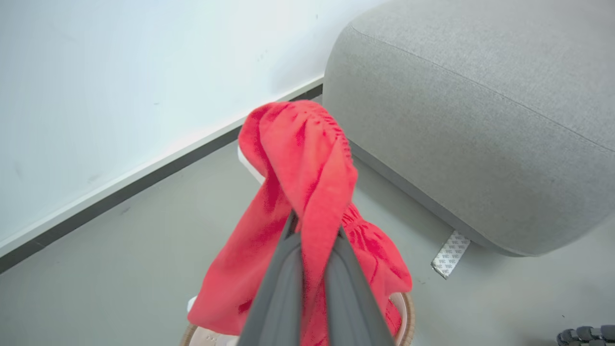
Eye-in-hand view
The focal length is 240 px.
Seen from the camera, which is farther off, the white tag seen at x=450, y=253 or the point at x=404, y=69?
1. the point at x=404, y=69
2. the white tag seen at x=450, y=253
2
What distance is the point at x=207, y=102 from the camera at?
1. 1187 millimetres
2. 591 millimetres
2
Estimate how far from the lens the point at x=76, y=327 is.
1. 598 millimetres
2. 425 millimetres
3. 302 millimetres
2
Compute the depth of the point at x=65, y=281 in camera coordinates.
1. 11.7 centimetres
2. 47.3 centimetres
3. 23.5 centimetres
2
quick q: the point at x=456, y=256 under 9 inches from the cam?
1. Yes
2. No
2
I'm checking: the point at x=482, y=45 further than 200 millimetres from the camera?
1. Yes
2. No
1
